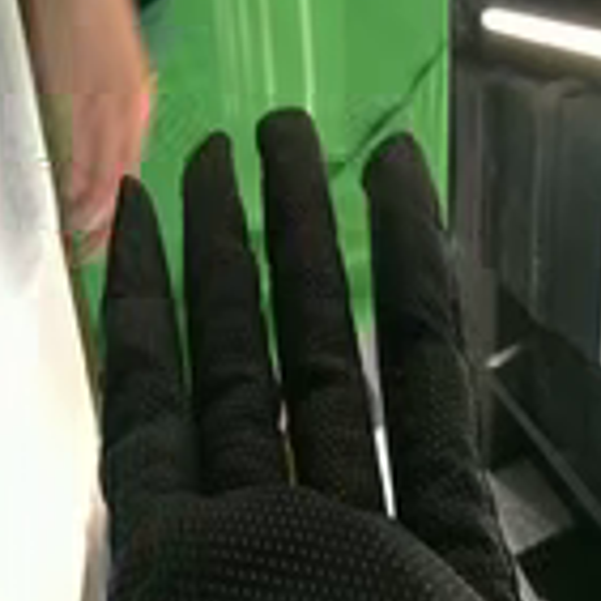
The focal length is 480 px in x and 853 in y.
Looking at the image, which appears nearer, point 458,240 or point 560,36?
point 560,36

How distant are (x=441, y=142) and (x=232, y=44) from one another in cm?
67.7

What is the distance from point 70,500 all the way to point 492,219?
2581 millimetres

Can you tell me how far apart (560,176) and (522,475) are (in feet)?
4.94

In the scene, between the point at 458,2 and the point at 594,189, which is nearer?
the point at 594,189

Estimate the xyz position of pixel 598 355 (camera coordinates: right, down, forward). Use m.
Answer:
(1.297, 0.136, 2.139)

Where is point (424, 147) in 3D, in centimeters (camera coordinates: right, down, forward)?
(38.4, -27.0, 151.9)

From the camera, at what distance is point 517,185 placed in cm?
243.4

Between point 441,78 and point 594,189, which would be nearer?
point 441,78

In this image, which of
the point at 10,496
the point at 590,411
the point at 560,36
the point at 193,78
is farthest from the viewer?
the point at 590,411

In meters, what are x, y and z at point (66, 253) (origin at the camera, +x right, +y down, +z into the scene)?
(-0.237, -0.027, 0.476)

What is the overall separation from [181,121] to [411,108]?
0.69 metres

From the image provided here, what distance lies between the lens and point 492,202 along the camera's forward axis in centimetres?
262.0

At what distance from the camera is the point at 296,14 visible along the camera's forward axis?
4.422ft

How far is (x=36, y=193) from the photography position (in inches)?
15.94

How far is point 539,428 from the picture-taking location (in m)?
2.87

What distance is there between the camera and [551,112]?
218.2 cm

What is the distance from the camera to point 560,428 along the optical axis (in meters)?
2.71

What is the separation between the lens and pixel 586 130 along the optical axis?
2.04 metres

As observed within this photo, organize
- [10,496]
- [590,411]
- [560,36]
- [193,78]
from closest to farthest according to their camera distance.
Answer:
[10,496] → [193,78] → [560,36] → [590,411]

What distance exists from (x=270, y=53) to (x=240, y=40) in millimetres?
86

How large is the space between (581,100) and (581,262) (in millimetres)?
397

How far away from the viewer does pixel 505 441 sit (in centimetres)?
331.3
